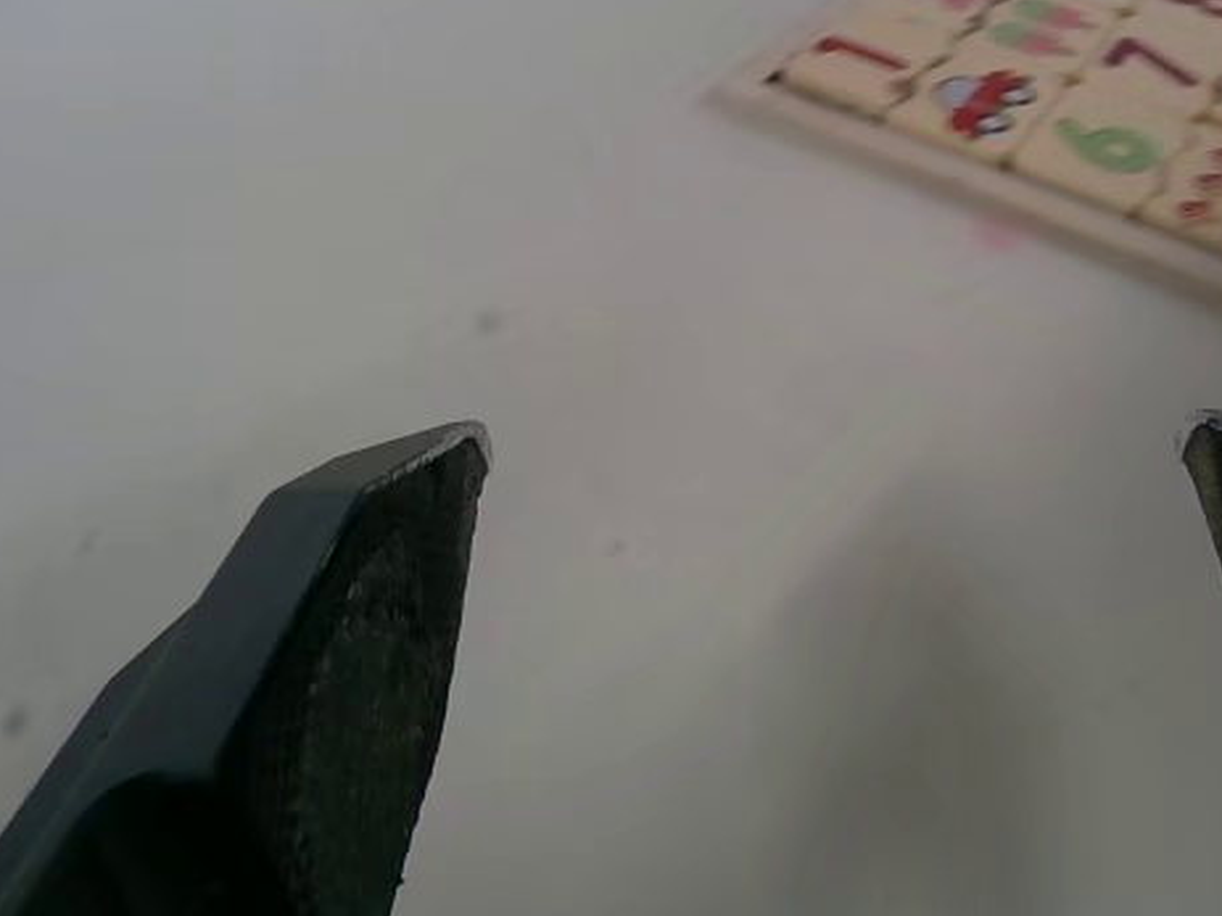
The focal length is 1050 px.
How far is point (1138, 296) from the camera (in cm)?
18.7
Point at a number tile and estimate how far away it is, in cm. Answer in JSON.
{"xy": [1101, 146], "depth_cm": 20.9}
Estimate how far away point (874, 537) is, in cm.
14.9
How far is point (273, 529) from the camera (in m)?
0.07
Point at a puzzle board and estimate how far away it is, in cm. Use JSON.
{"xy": [1154, 48], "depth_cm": 23.6}
